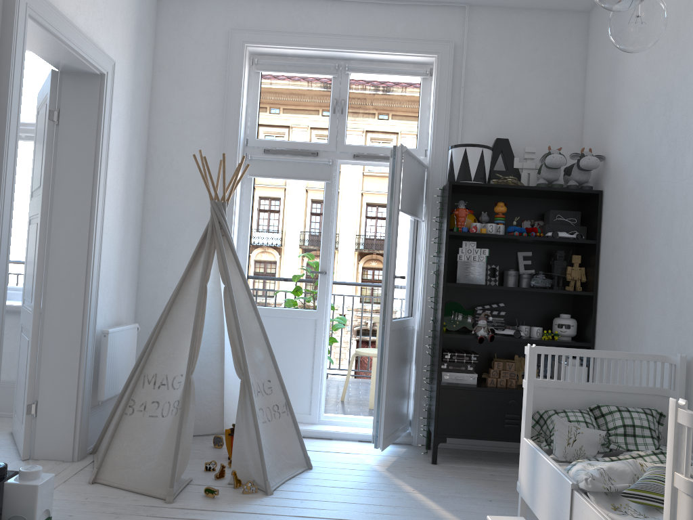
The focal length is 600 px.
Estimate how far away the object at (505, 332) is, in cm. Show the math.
Opposite edges: (489, 327), (521, 333)
True size ≈ 19.8 cm
Size in the image = √((521 - 489)² + (333 - 327)²) = 33 px
Distance from the camera = focal length × true size / size in the image = 600 × 19.8 / 33 = 360.0 cm
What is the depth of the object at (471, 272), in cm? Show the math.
Opposite edges: (456, 272), (485, 272)
True size ≈ 17.7 cm
Size in the image = 485 - 456 = 29 px
Distance from the camera = focal length × true size / size in the image = 600 × 17.7 / 29 = 366.2 cm
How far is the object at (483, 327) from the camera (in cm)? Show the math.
Opposite edges: (482, 312), (482, 343)
True size ≈ 18.3 cm
Size in the image = 343 - 312 = 31 px
Distance from the camera = focal length × true size / size in the image = 600 × 18.3 / 31 = 354.2 cm
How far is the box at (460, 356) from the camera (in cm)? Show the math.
Opposite edges: (442, 356), (478, 357)
True size ≈ 22.4 cm
Size in the image = √((478 - 442)² + (357 - 356)²) = 36 px
Distance from the camera = focal length × true size / size in the image = 600 × 22.4 / 36 = 373.3 cm
